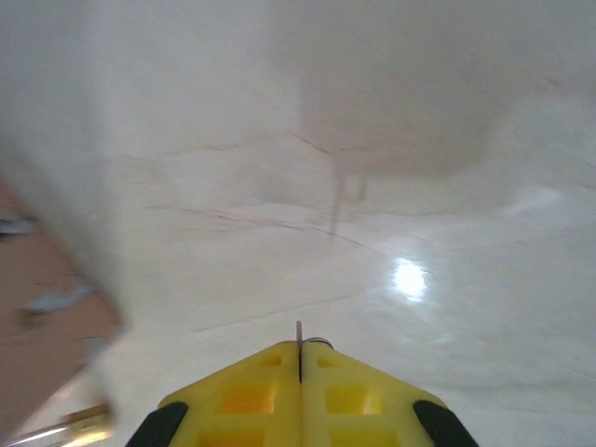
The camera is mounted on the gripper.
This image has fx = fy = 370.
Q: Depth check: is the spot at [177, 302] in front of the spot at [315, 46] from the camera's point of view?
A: no
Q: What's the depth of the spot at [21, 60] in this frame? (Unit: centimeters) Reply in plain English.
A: It's roughly 15.7 centimetres from the lens.
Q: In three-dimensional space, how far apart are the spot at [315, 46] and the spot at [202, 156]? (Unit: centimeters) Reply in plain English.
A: My estimate is 6.1 centimetres.
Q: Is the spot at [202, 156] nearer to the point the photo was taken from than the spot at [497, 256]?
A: no
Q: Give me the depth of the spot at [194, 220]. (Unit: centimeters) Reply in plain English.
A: Close to 16.2 centimetres.
